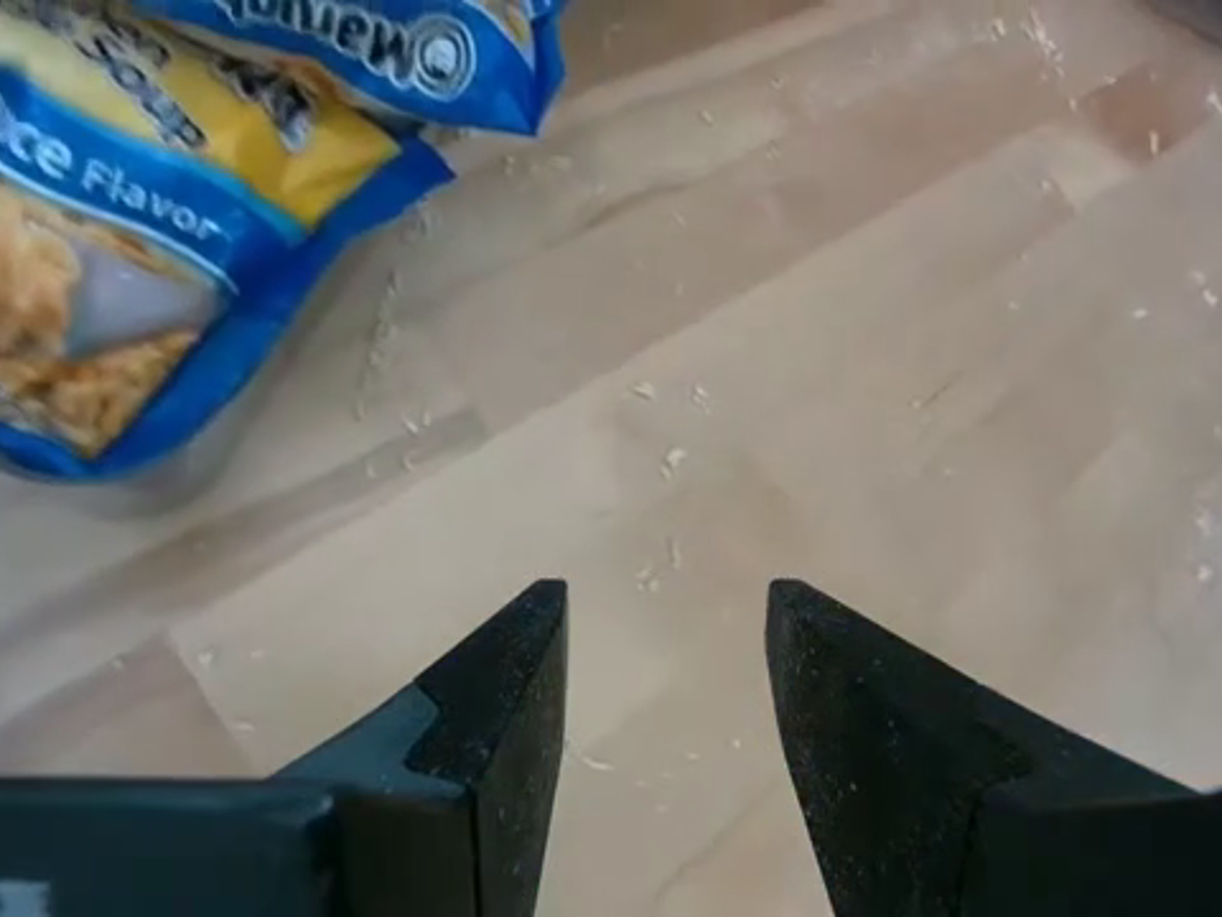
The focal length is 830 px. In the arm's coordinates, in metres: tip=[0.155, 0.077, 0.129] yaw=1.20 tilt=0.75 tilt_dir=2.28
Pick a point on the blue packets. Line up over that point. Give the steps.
Blue packets: pixel (100, 177)
Spot straight below the gripper: (423, 669)
Error right in the picture ≈ -0.089 m
Error up in the picture ≈ 0.094 m
Picture right, in the arm's axes = (cos(yaw), sin(yaw)) = (cos(1.20), sin(1.20)) = (0.362, 0.932)
Picture up, in the arm's axes = (-sin(yaw), cos(yaw)) = (-0.932, 0.362)
Move = error right * picture right + error up * picture up = -0.089 * (0.362, 0.932) + 0.094 * (-0.932, 0.362) = (-0.120, -0.049) m
New position = tip + move = (0.155, 0.077) + (-0.120, -0.049) = (0.035, 0.028) m
Length of the move = sqrt((-0.120)^2 + (-0.049)^2) = 0.130 m
Lined up to begin with (within 0.02 m)? 0.130 >= 0.02, so no
